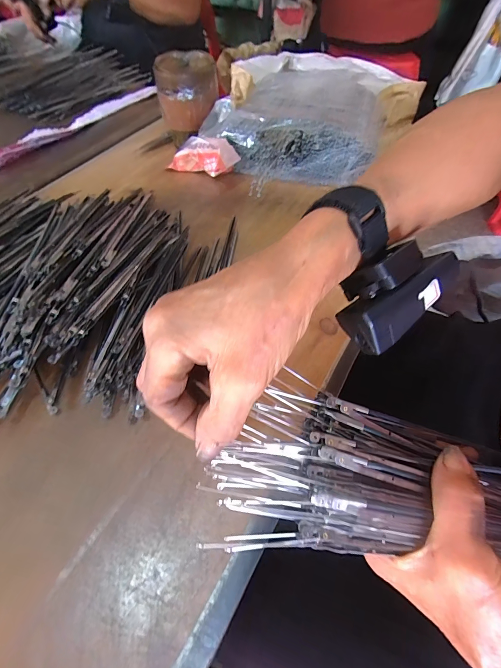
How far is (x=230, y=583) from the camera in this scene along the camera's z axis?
0.685 feet

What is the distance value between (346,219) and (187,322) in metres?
0.095

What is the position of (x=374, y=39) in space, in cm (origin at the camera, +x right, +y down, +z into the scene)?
(56.8, -135.5, 151.1)

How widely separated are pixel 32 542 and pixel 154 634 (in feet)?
0.334

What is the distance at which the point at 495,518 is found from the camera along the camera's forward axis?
19.3cm

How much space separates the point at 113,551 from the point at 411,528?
0.188 metres

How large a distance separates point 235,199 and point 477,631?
0.462 m

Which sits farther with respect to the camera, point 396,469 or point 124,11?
point 124,11

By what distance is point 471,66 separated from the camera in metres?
1.488

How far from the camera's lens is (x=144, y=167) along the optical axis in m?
0.505

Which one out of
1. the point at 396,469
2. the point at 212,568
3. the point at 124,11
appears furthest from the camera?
the point at 124,11

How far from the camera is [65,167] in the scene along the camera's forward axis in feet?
1.670

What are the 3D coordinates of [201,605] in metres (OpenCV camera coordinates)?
(-0.030, 0.168, 0.204)

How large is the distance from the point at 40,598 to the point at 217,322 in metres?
0.213

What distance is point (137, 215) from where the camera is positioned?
1.288ft

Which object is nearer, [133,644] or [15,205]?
[133,644]

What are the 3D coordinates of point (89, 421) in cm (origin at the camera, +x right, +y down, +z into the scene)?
(-13.3, 7.2, 27.2)

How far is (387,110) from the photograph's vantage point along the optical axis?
20.69 inches

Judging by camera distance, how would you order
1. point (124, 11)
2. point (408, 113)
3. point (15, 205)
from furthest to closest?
point (124, 11) > point (408, 113) > point (15, 205)

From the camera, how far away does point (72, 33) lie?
44.97 inches

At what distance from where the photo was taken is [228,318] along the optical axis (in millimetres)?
154

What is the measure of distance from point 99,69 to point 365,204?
78.5cm
